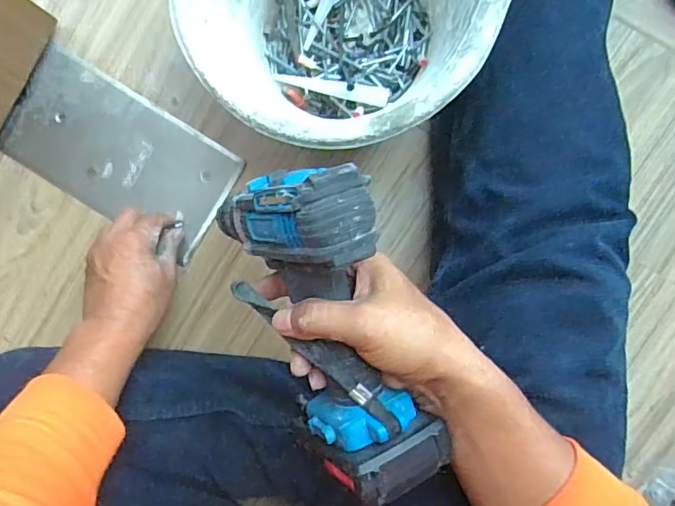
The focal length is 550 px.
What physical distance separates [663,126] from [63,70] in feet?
1.99

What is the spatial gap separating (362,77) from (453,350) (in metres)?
0.30

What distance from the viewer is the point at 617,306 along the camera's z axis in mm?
390

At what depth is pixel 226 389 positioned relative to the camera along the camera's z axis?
1.666ft

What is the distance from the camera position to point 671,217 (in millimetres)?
549

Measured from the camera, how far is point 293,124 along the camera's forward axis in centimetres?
41.6

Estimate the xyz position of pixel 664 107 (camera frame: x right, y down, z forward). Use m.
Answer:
(0.313, -0.139, 0.546)

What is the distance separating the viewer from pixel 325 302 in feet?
1.10

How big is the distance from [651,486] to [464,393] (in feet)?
1.13

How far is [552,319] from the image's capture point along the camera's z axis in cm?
38.4

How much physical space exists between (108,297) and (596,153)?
1.374 ft

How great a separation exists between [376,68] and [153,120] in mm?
234

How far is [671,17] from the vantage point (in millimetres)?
543

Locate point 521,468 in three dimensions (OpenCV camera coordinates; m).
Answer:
(0.113, 0.133, 0.343)

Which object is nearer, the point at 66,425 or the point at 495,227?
the point at 66,425

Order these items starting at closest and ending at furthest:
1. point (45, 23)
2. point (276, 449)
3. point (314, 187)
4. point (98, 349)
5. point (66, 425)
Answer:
point (314, 187), point (66, 425), point (98, 349), point (276, 449), point (45, 23)

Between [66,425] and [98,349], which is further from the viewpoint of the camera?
[98,349]

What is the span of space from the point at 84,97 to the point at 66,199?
0.11 meters

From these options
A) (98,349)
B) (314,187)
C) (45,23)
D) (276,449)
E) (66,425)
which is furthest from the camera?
(45,23)

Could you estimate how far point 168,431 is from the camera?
1.561ft

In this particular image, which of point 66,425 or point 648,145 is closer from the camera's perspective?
point 66,425

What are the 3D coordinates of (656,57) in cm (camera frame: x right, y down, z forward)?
(30.5, -18.7, 54.6)

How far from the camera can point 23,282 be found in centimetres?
58.3
